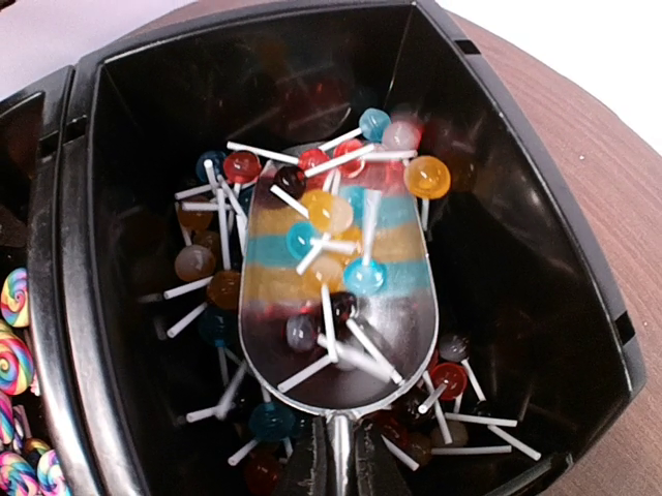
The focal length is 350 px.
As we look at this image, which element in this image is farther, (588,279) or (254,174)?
(254,174)

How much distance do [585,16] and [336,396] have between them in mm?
452

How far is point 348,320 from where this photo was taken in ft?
0.335

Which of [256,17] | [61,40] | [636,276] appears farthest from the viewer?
[61,40]

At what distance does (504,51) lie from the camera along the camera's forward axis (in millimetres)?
334

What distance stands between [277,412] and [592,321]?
9.5 centimetres

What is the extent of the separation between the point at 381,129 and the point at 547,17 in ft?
1.219

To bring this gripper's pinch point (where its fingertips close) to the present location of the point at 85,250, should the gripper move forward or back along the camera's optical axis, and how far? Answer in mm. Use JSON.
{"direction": "back", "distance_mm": 28}

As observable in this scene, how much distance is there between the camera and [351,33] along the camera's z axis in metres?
0.105

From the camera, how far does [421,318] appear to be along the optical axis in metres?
0.100

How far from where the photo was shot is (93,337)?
2.40 inches

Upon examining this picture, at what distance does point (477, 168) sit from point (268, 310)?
0.079 meters

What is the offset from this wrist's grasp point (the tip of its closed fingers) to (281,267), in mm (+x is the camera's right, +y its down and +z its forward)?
(-19, -48, 17)

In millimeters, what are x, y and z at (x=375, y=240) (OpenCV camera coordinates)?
(13, -2, 115)

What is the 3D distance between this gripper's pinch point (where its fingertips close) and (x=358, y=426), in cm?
1.4

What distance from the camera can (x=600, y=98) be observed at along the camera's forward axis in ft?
1.039

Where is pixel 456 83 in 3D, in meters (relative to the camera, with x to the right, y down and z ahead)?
(0.039, -0.052, 0.100)

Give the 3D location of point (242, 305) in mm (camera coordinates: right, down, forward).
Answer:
(-27, 17, 100)

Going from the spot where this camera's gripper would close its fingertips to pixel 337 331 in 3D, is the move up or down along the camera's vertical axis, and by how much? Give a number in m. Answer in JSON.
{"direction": "up", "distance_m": 0.030}

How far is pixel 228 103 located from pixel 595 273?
126mm

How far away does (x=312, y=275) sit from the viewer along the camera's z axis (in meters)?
0.110

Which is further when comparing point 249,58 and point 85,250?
point 249,58

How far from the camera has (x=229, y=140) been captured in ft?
0.427

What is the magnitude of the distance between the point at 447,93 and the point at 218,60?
7.6 cm

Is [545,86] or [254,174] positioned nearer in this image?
[254,174]

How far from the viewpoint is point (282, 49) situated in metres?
0.103

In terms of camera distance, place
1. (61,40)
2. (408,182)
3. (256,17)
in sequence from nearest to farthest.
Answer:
(256,17) < (408,182) < (61,40)
